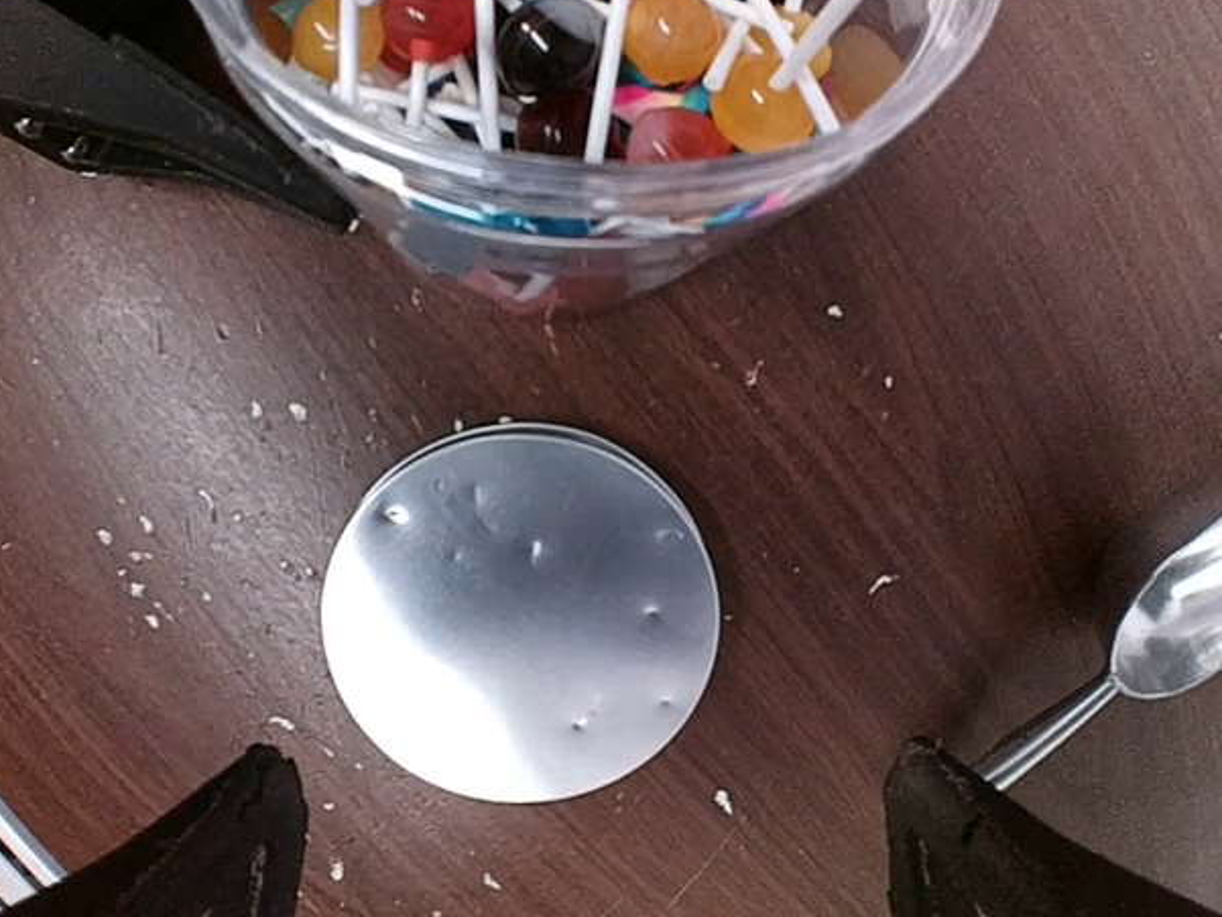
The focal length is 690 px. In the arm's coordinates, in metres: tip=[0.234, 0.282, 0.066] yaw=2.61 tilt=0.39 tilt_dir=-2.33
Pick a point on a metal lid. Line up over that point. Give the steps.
Metal lid: pixel (523, 606)
Where the gripper would land: (571, 678)
Error right in the picture ≈ -0.010 m
Error up in the picture ≈ 0.016 m
Picture right, in the arm's axes = (cos(yaw), sin(yaw)) = (cos(2.61), sin(2.61)) = (-0.862, 0.507)
Picture up, in the arm's axes = (-sin(yaw), cos(yaw)) = (-0.507, -0.862)
Move = error right × picture right + error up × picture up = -0.010 × (-0.862, 0.507) + 0.016 × (-0.507, -0.862) = (0.001, -0.019) m
Goal = tip + move = (0.234, 0.282) + (0.001, -0.019) = (0.235, 0.263) m
Length of the move = √(0.001² + (-0.019)²) = 0.019 m
Lined up before the move (within 0.02 m)? 0.019 < 0.02, so yes
